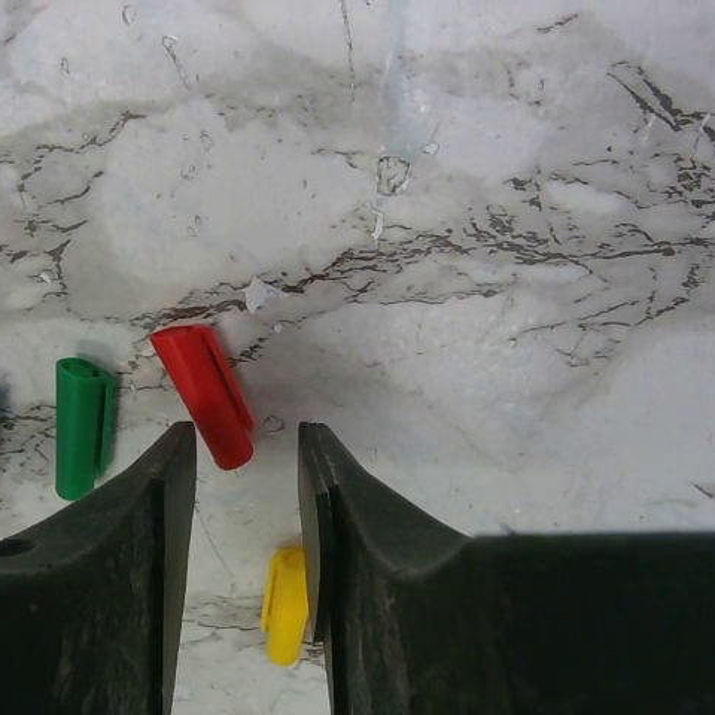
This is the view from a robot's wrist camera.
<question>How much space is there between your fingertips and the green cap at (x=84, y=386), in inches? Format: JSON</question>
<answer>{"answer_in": 1.7}</answer>
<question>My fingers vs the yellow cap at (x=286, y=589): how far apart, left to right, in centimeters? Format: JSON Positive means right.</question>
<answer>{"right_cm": 1.0}</answer>
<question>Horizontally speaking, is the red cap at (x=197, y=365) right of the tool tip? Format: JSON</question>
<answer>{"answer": false}</answer>
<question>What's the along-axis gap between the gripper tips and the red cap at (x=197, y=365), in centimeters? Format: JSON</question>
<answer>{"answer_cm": 1.2}</answer>
